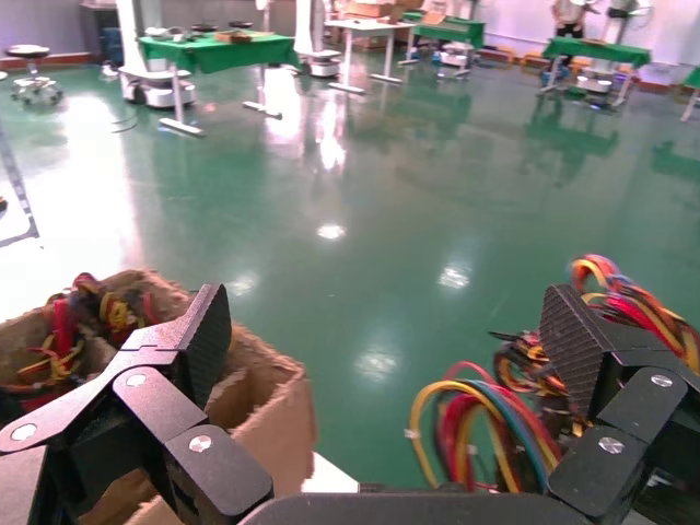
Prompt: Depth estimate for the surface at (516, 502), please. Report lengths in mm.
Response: 62 mm

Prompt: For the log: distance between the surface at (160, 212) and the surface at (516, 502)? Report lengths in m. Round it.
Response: 2.73 m

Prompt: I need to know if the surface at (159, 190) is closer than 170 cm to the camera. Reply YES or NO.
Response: NO

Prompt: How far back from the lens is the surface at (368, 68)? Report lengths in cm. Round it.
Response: 595 cm

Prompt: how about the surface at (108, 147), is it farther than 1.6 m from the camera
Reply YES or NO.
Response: YES

